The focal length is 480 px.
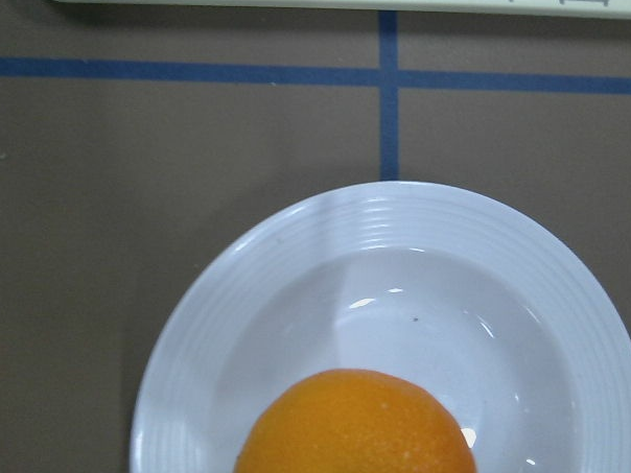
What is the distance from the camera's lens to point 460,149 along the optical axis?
242 millimetres

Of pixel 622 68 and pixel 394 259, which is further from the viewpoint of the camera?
pixel 622 68

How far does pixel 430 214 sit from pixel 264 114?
0.306 feet

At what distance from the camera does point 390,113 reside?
0.241 meters

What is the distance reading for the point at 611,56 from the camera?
251 mm

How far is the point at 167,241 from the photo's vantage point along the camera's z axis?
22.8 cm

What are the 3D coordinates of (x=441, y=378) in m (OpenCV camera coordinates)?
(0.060, 0.068, 0.232)

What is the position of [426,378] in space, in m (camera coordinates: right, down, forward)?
(0.053, 0.068, 0.232)

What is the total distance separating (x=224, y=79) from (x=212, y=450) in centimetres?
17.2

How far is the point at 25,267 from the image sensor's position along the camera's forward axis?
223 millimetres

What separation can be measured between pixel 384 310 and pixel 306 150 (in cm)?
8.6

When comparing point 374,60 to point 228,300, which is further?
point 374,60

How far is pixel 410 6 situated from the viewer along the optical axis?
9.62 inches

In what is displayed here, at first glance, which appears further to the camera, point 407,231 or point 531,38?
point 531,38

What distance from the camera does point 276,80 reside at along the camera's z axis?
0.239 metres

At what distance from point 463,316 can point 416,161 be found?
0.079 meters

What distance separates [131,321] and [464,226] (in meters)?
0.158

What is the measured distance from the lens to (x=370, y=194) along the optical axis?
0.215 metres

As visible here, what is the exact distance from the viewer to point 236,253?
0.692 ft

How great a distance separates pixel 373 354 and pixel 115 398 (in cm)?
12.0

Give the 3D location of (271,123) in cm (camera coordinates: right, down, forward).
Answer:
(-2.2, -5.5, 23.6)
